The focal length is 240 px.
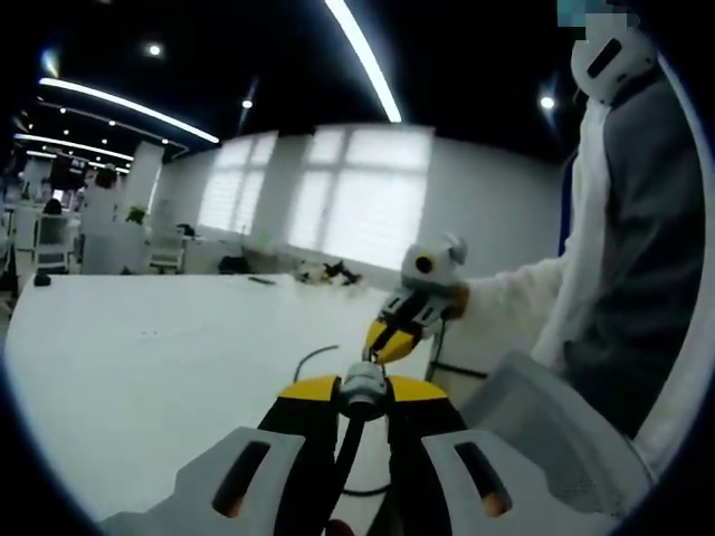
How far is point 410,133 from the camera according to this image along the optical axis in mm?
2414

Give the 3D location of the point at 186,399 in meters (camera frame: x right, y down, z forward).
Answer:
(-0.296, 0.220, 0.274)

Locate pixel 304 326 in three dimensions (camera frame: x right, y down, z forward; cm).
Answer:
(-19.9, 20.3, 80.8)

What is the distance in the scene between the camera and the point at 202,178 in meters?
3.553

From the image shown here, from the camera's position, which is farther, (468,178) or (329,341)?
(468,178)

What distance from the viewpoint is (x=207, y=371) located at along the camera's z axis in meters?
0.379

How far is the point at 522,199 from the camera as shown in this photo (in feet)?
6.598

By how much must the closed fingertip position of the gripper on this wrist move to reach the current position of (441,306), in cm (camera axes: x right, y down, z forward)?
(10.1, -1.1, 17.3)

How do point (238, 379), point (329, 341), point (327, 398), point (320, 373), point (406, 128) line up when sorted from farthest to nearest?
point (406, 128) → point (329, 341) → point (320, 373) → point (238, 379) → point (327, 398)

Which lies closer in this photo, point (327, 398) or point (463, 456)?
point (463, 456)

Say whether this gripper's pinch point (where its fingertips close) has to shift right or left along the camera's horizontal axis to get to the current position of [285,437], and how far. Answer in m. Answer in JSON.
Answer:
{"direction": "left", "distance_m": 0.026}

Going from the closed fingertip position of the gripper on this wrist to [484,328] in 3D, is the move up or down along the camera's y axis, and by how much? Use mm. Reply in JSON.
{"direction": "down", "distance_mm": 37}

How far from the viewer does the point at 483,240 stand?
7.154ft

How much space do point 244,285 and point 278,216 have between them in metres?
2.026

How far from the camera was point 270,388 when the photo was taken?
405 millimetres

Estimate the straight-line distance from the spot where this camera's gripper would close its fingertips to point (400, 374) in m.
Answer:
0.538

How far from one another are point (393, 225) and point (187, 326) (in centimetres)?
224.4

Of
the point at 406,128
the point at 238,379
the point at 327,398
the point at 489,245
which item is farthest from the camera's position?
the point at 406,128

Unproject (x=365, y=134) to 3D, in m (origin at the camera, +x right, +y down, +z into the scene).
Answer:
(0.065, -1.671, 2.591)

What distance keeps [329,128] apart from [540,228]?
284.7 centimetres

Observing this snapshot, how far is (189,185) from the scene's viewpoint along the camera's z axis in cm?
369.1

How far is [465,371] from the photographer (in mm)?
2282

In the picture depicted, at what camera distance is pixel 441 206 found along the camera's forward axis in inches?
91.43

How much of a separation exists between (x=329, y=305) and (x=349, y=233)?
5.177 ft

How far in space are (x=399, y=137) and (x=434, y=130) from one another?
42.9 cm

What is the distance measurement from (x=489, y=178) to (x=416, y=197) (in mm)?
864

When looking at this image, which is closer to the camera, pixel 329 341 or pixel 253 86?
pixel 329 341
